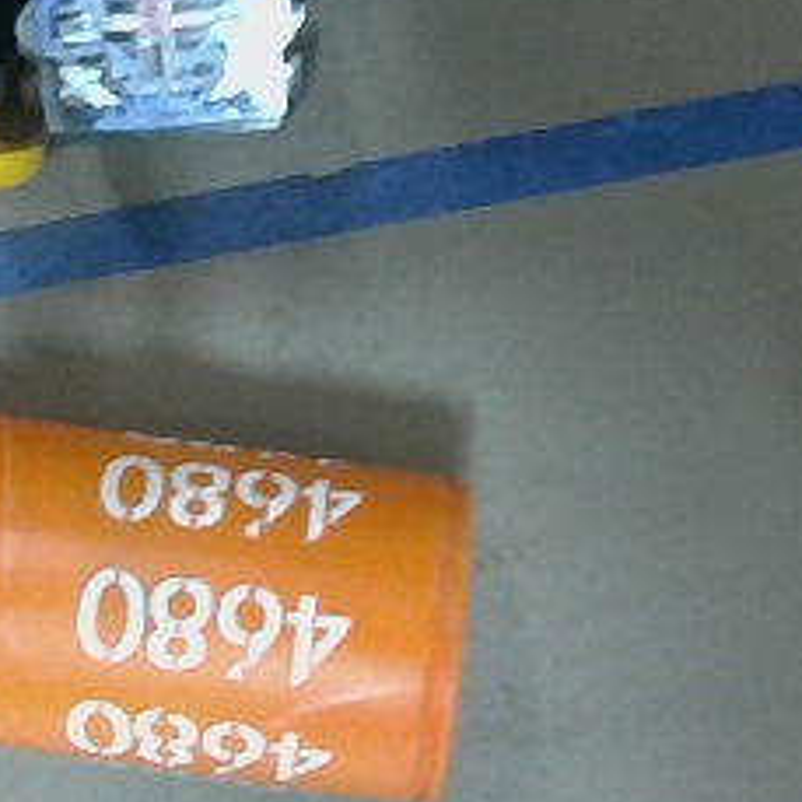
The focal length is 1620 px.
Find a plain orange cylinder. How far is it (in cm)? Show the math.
Pixel: (190, 607)
Opposite edges: (141, 766), (183, 443)
Apparent span = √((183 − 141)² + (766 − 443)²) = 326 px
True span ≈ 4.3 cm
Depth = focal length × true span / apparent span = 1620 × 4.3 / 326 = 21.4 cm
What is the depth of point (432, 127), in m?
0.244
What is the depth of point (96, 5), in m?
0.215
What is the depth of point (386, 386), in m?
0.250
